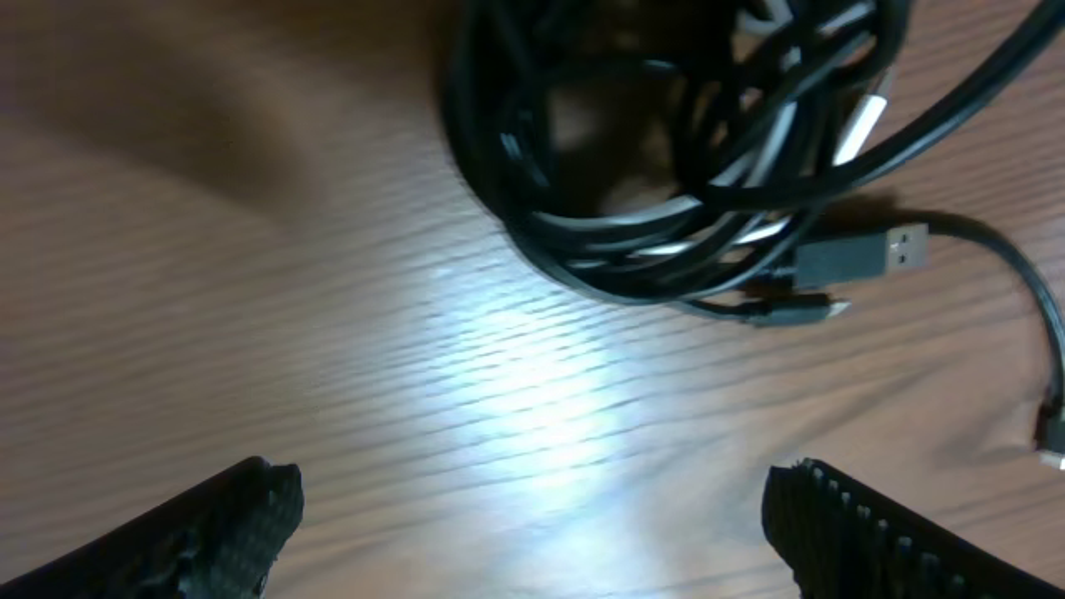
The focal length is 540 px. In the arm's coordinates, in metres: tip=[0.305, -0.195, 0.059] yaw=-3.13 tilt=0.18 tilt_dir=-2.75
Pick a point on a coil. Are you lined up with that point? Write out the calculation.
Coil: at (666, 152)
Where the gripper would land: (495, 328)
Error right in the picture ≈ 0.046 m
Error up in the picture ≈ 0.049 m
Picture right, in the arm's axes = (cos(yaw), sin(yaw)) = (cos(-3.13), sin(-3.13)) = (-1.000, -0.012)
Picture up, in the arm's axes = (-sin(yaw), cos(yaw)) = (0.012, -1.000)
Move = error right * picture right + error up * picture up = 0.046 * (-1.000, -0.012) + 0.049 * (0.012, -1.000) = (-0.045, -0.050) m
New position = tip + move = (0.305, -0.195) + (-0.045, -0.050) = (0.260, -0.245) m
Length of the move = sqrt((-0.045)^2 + (-0.050)^2) = 0.067 m
Lined up (within 0.02 m)? 0.067 >= 0.02, so no
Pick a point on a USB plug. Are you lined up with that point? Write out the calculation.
USB plug: at (866, 255)
Where the gripper would land: (495, 328)
Error right in the picture ≈ 0.102 m
Error up in the picture ≈ 0.023 m
Picture right, in the arm's axes = (cos(yaw), sin(yaw)) = (cos(-3.13), sin(-3.13)) = (-1.000, -0.012)
Picture up, in the arm's axes = (-sin(yaw), cos(yaw)) = (0.012, -1.000)
Move = error right * picture right + error up * picture up = 0.102 * (-1.000, -0.012) + 0.023 * (0.012, -1.000) = (-0.102, -0.024) m
New position = tip + move = (0.305, -0.195) + (-0.102, -0.024) = (0.203, -0.219) m
Length of the move = sqrt((-0.102)^2 + (-0.024)^2) = 0.105 m
Lined up (within 0.02 m)? 0.105 >= 0.02, so no
